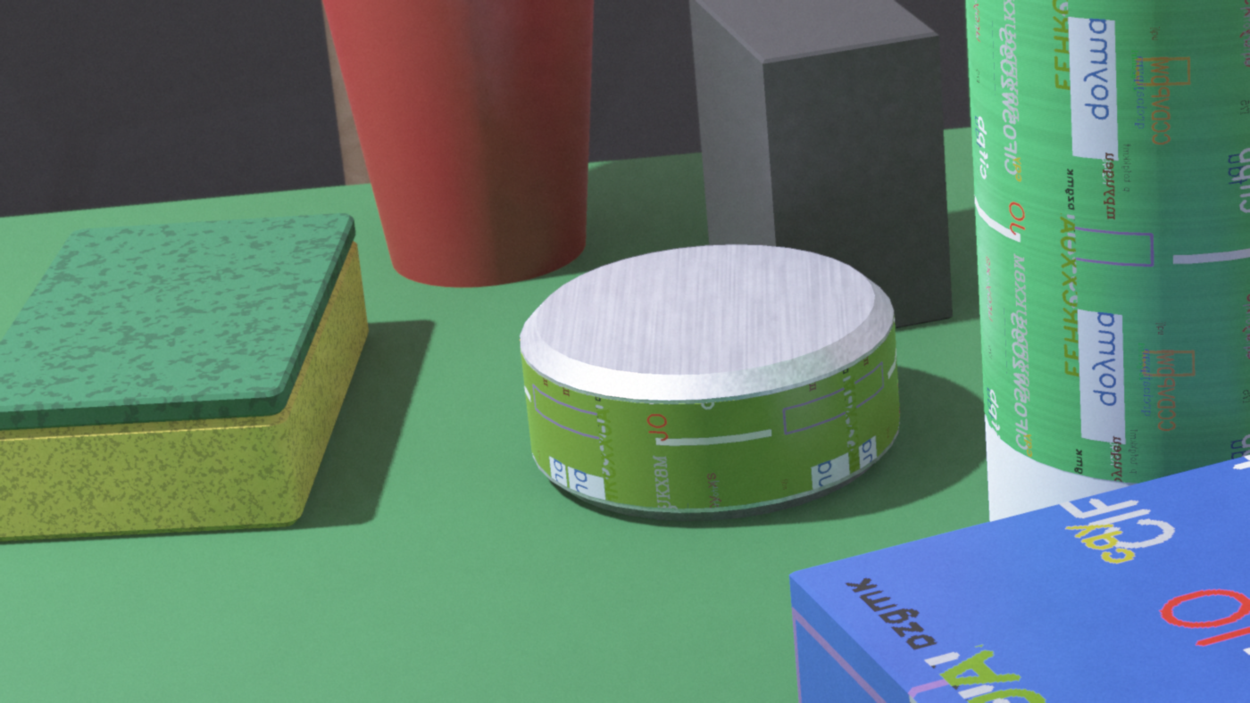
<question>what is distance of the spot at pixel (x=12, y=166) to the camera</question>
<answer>Roughly 2925 mm</answer>
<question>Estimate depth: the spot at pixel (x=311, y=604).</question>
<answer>Roughly 640 mm</answer>
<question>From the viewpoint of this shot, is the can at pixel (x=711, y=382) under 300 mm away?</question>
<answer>No</answer>
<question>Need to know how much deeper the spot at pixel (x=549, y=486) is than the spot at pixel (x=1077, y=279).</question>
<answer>Roughly 126 mm</answer>
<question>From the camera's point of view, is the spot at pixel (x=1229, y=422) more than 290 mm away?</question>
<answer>Yes</answer>
